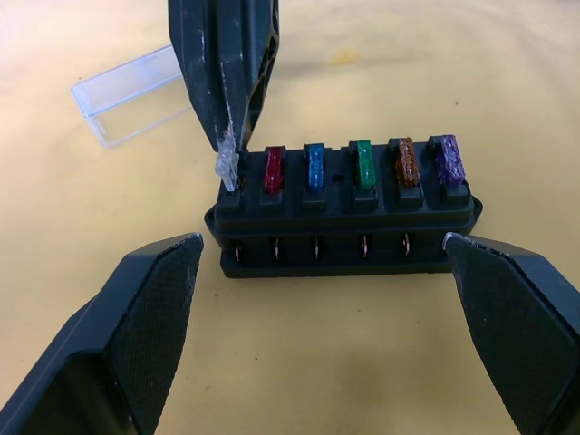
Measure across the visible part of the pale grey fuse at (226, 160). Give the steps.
Actual size ≈ 1.9 cm
Edge pixels: (224, 184), (230, 130)
Size in pixels = sqrt((230 - 224)^2 + (184 - 130)^2) = 54 px
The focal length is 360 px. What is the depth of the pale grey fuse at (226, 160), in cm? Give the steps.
Depth = focal length * actual size / size in pixels = 360 * 1.9 / 54 = 12.7 cm
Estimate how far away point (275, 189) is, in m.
0.131
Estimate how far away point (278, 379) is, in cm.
12.2
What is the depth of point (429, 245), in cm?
13.6
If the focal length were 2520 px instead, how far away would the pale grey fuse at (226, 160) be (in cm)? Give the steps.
Depth = focal length * actual size / size in pixels = 2520 * 1.9 / 54 = 88.7 cm
